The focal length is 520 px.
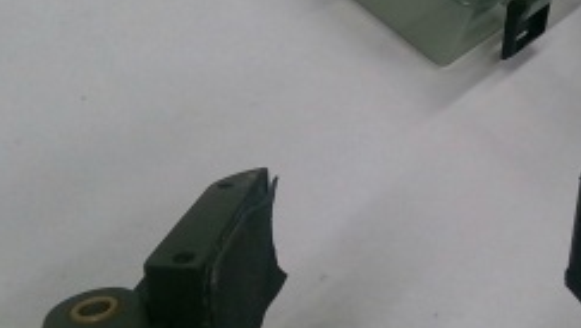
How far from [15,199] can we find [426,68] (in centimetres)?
14.5

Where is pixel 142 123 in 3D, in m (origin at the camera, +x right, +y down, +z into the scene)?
(-0.046, -0.013, 0.177)

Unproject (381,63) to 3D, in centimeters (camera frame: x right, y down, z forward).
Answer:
(3.5, -3.8, 20.0)

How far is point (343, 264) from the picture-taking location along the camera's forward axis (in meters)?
0.152

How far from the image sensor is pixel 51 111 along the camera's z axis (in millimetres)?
178

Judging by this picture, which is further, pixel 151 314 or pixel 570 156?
pixel 570 156

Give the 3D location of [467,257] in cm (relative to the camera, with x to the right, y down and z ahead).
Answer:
(5.6, 2.9, 15.5)

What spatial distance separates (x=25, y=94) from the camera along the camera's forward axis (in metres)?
0.181

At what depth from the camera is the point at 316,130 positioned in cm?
18.0

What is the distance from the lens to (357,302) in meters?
0.146

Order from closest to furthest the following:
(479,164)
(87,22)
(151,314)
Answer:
(151,314) < (479,164) < (87,22)

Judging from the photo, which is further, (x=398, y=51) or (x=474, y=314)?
(x=398, y=51)

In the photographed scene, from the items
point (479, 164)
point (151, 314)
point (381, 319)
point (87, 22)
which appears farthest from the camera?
point (87, 22)

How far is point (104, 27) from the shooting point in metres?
0.200

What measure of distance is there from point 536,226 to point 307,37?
11.0 centimetres

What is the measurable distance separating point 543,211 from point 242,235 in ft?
0.411

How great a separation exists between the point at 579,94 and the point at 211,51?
14.6cm

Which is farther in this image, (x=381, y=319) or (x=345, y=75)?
(x=345, y=75)

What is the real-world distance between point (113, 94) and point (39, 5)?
5.0 cm

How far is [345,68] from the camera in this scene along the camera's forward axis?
0.647ft

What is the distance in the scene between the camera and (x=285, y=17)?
210 mm

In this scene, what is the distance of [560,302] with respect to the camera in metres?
0.148

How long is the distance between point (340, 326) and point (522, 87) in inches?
4.85
